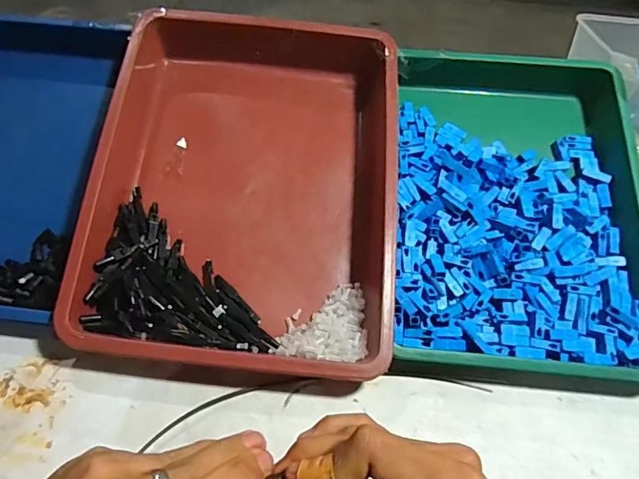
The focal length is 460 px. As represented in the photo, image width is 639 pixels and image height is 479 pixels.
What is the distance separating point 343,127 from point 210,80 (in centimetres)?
15.6

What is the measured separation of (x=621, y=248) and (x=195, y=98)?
0.440 m

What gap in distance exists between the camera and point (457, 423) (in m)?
0.371

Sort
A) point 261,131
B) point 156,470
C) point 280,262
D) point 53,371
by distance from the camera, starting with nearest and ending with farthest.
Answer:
point 156,470, point 53,371, point 280,262, point 261,131

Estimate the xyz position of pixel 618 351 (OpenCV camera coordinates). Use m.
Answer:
(0.242, 0.093, 0.404)

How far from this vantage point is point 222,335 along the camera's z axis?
0.380m

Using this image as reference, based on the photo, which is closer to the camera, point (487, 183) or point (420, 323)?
point (420, 323)

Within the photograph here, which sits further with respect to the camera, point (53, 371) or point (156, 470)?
point (53, 371)

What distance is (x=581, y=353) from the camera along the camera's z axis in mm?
403

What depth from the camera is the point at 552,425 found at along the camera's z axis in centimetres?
38.3

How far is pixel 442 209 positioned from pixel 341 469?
0.968ft

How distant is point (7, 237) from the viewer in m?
0.407

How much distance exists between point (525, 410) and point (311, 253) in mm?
220

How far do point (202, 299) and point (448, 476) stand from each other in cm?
25.9

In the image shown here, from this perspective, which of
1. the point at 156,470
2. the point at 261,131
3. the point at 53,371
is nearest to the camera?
the point at 156,470

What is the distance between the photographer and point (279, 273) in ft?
1.391

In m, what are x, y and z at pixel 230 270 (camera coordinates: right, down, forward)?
(-0.084, 0.029, 0.416)

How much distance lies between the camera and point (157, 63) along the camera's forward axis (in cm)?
48.8

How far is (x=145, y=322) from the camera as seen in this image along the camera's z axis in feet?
1.191

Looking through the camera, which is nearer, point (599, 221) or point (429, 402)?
point (429, 402)

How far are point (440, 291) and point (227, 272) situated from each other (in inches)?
7.44

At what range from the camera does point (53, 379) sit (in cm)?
34.2

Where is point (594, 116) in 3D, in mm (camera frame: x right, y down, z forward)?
(277, -126, 514)
